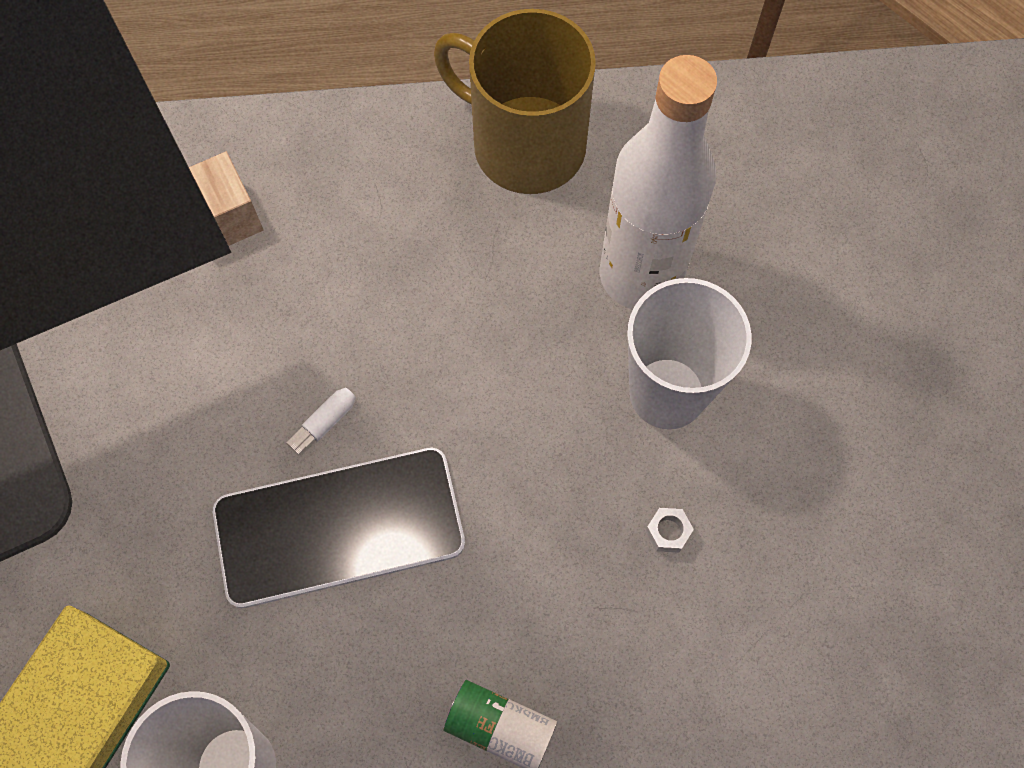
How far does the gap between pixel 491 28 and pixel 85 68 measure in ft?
1.069

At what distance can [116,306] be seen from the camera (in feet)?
2.661

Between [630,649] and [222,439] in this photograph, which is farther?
[222,439]

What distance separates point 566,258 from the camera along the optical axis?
0.823 metres

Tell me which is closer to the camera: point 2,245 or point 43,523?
point 2,245

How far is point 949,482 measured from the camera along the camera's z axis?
767 mm

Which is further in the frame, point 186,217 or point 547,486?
point 547,486

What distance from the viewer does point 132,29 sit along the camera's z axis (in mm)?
2009

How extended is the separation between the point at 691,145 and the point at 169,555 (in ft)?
1.369

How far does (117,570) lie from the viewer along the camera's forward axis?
74.8 centimetres

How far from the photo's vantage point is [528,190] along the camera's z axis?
0.836 meters

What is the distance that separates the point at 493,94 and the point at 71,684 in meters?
0.486

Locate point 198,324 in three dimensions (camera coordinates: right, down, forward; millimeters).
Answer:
(-218, -41, 806)

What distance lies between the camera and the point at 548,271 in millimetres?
820

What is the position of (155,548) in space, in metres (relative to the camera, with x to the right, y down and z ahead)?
(-0.231, 0.107, 0.753)

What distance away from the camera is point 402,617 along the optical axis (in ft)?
2.419

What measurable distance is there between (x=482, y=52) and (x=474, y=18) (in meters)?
1.303
